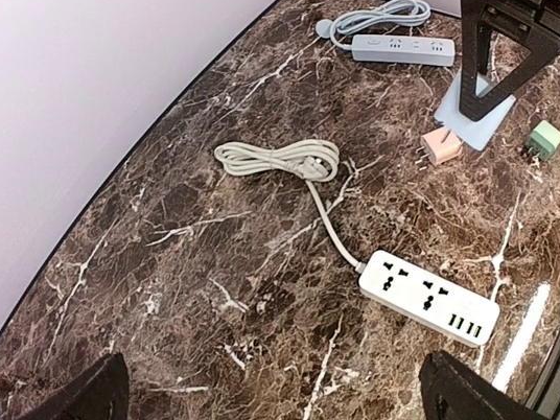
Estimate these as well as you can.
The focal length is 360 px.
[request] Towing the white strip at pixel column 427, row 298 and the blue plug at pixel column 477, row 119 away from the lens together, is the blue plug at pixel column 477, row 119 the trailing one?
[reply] yes
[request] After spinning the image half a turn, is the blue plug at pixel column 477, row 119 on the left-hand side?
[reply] yes
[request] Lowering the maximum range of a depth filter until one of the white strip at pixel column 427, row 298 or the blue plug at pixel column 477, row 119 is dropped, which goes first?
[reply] the white strip
